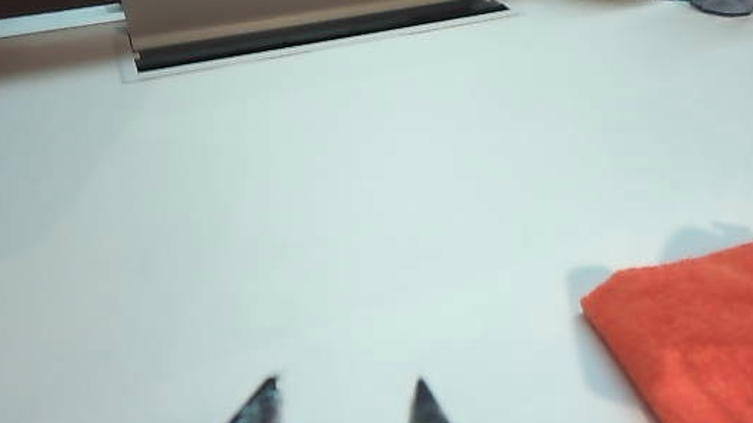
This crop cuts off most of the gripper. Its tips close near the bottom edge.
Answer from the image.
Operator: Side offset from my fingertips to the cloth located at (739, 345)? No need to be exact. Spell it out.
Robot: right by fifteen centimetres
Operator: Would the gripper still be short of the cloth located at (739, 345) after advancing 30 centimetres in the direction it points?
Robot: no
